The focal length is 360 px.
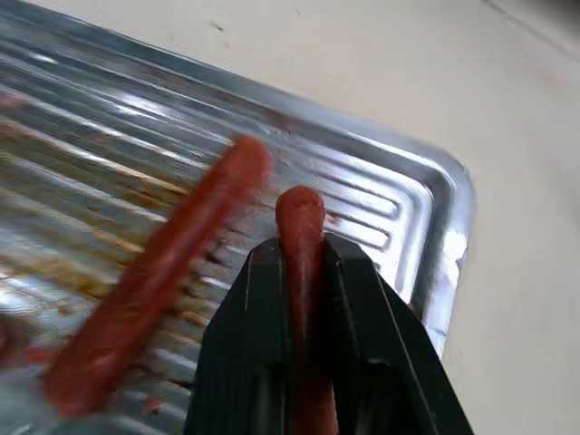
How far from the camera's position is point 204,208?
113 millimetres

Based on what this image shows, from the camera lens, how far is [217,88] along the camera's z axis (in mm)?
149

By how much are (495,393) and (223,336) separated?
9.4 centimetres

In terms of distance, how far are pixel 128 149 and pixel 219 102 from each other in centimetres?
4.1

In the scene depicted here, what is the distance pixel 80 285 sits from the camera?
0.360ft

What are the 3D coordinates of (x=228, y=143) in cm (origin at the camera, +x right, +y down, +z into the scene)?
(-2.2, -2.8, 13.8)

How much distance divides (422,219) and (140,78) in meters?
0.127

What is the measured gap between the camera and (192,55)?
0.521 ft

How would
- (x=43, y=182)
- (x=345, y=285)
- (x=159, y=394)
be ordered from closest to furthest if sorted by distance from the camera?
(x=345, y=285), (x=159, y=394), (x=43, y=182)

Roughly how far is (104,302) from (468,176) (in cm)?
13.5

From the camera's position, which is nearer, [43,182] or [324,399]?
[324,399]

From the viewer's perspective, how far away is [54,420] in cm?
9.2

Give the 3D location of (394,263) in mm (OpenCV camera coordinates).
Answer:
(38, 16, 123)

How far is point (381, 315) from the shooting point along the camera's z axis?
0.062 metres

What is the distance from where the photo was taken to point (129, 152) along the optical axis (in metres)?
0.133

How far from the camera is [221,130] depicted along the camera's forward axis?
0.140 m

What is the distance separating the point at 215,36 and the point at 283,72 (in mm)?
39

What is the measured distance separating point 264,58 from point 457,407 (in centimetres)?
15.4

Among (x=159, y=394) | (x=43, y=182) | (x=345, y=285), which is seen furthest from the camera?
(x=43, y=182)

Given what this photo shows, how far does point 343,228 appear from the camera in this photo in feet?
0.417

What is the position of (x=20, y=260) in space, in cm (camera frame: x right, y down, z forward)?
(-8.2, 1.4, 10.9)

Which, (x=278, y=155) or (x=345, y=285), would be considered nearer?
(x=345, y=285)

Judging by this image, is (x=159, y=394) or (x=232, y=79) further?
(x=232, y=79)
